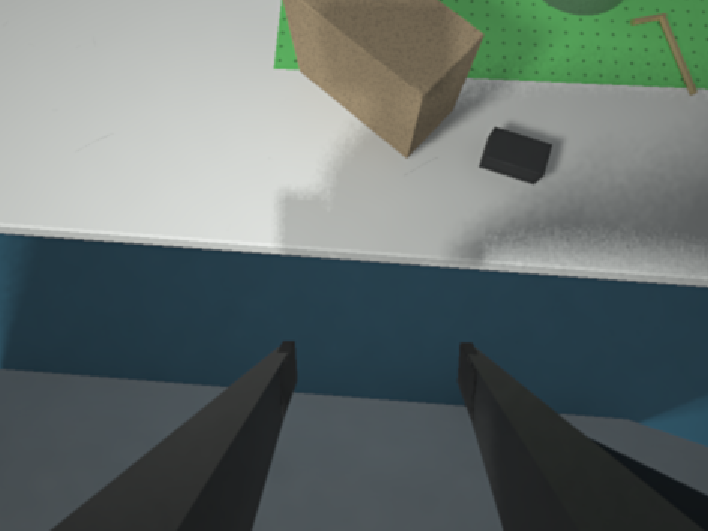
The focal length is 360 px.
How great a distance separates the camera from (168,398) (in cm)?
86.4

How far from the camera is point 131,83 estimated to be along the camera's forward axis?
0.285 m

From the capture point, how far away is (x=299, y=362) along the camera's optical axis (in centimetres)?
105.6

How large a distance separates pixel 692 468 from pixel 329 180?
2.675ft

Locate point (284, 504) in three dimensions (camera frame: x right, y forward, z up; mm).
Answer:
(-76, 403, -262)

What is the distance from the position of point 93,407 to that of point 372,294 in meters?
0.698

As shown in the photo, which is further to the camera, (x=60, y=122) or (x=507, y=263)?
(x=60, y=122)

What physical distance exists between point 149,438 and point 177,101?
0.533 m

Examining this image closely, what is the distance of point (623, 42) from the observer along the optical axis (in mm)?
280

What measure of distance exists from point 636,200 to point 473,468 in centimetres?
46.0

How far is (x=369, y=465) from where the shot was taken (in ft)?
1.745

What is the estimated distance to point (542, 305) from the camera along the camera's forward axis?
41.90 inches

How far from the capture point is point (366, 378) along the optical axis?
3.423ft

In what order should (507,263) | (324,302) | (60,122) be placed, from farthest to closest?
(324,302)
(60,122)
(507,263)

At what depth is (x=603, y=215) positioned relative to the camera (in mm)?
257

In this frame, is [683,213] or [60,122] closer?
[683,213]

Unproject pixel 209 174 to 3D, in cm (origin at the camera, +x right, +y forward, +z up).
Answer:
(-10.8, 27.0, 6.8)
